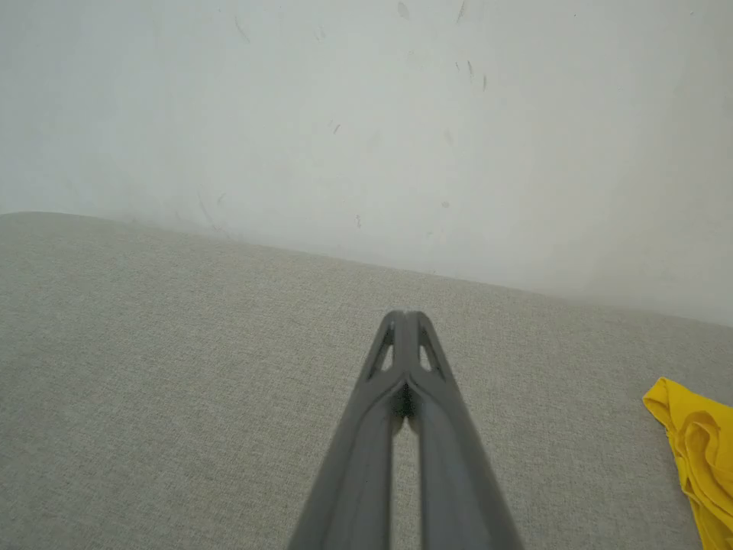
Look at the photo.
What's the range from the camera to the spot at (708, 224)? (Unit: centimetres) 41
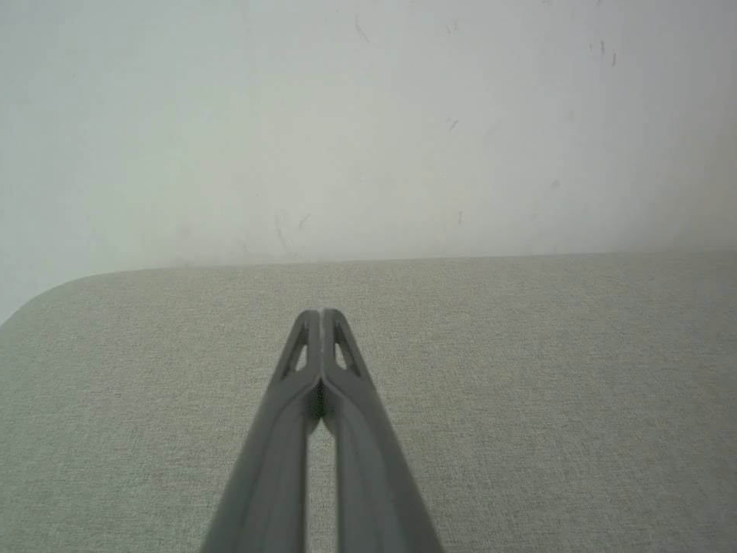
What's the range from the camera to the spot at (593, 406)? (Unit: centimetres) 25
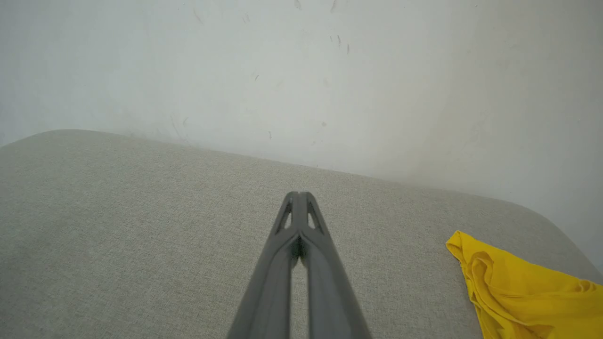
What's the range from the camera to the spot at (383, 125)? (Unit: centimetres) 48
